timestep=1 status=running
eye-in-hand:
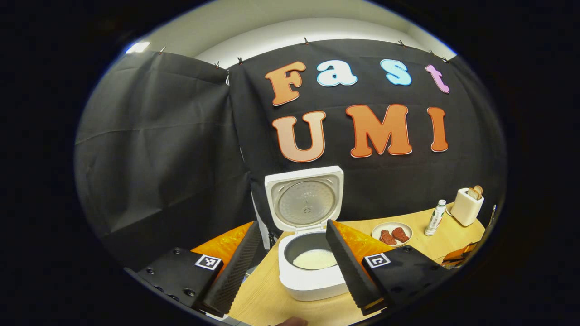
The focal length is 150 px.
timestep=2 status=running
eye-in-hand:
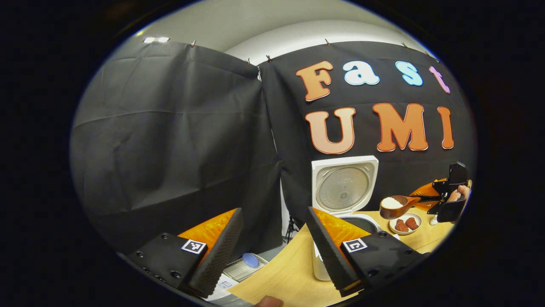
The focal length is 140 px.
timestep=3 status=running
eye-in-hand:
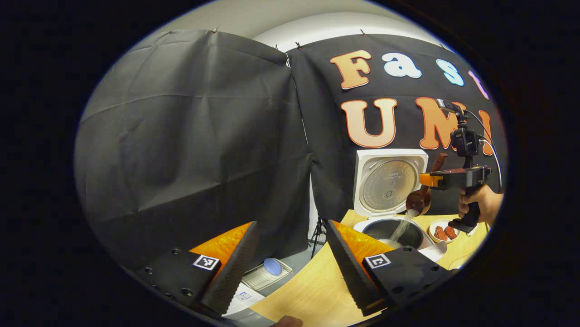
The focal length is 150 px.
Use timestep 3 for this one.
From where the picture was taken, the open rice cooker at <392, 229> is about 14.3 inches away.
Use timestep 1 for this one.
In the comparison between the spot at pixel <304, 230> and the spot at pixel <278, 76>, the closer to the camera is the spot at pixel <304, 230>.
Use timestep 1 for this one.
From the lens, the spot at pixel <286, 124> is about 33.8 inches away.
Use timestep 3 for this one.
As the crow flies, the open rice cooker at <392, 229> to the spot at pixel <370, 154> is 12.6 inches.
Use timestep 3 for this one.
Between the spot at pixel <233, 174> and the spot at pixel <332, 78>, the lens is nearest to the spot at pixel <233, 174>.
